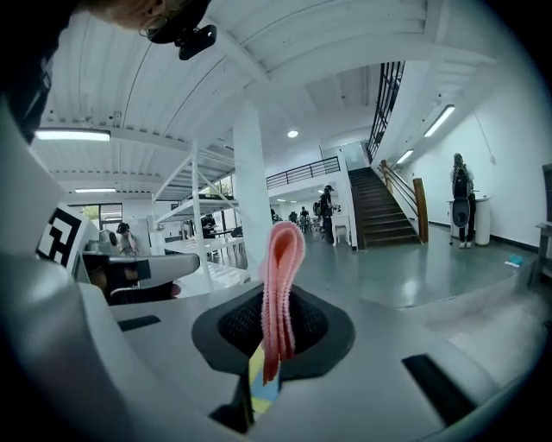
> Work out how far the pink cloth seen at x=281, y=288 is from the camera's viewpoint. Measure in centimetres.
About 8.4 centimetres.
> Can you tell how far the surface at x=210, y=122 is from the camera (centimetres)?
About 175.9 centimetres.
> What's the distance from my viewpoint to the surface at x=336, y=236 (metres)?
About 3.219 metres.
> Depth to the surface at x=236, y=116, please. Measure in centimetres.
About 137.2 centimetres.
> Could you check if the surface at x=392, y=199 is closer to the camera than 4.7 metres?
Yes.
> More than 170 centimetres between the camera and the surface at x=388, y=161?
Yes.
